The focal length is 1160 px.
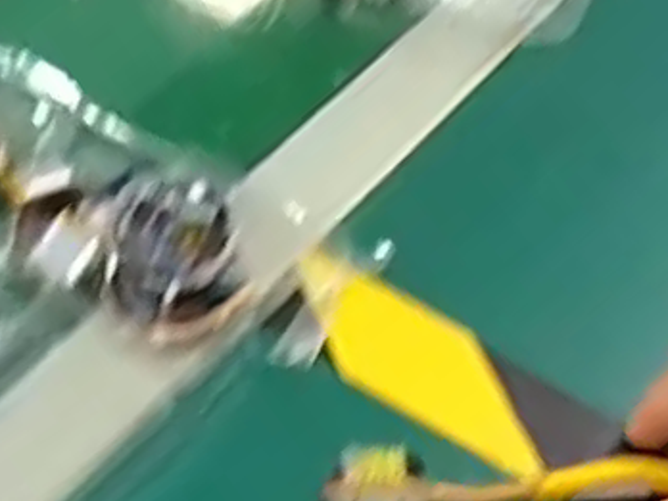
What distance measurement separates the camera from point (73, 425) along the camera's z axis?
353 mm

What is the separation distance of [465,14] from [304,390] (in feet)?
0.651

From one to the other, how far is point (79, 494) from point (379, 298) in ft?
0.400

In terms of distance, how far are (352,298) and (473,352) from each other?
0.044m

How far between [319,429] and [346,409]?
0.011m

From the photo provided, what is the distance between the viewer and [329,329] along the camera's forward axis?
1.276ft

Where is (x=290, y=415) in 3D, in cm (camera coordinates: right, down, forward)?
(-1.4, 5.3, 37.2)

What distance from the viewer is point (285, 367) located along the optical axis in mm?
378

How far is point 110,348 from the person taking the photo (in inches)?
14.62

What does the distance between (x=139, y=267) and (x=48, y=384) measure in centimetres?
5.2

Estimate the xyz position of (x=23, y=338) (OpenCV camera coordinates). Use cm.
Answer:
(-10.1, 2.9, 37.3)

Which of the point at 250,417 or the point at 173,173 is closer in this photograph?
the point at 250,417

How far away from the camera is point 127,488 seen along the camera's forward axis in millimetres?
350

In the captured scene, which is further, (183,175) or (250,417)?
(183,175)

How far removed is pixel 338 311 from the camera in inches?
15.47

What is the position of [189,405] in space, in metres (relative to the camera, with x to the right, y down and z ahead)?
(-0.046, 0.049, 0.364)

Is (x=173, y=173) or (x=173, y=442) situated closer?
(x=173, y=442)

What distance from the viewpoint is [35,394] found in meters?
0.358

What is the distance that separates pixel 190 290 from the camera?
0.382 metres

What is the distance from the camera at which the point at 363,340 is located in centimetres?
38.9

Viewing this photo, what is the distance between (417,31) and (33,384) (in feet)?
0.725
